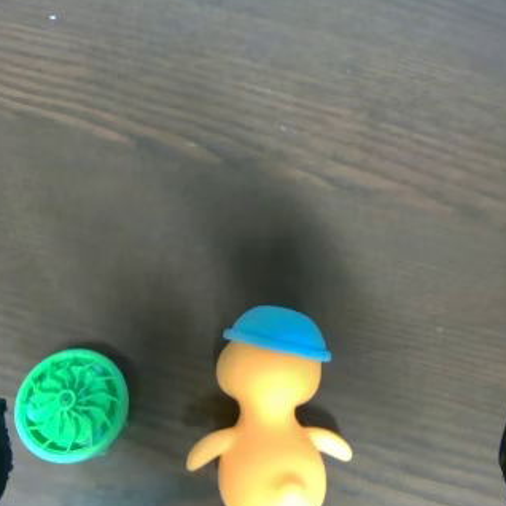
- real length of the blue cap at (274, 328) in m? No need to be exact.
- 0.04 metres
- What's the z-distance of the blue cap at (274, 328) from the camera in m? No need to be exact.
- 0.25 metres
- need distance the blue cap at (274, 328) to the duck at (271, 471)
Use m. No need to be exact.
- 0.06 metres
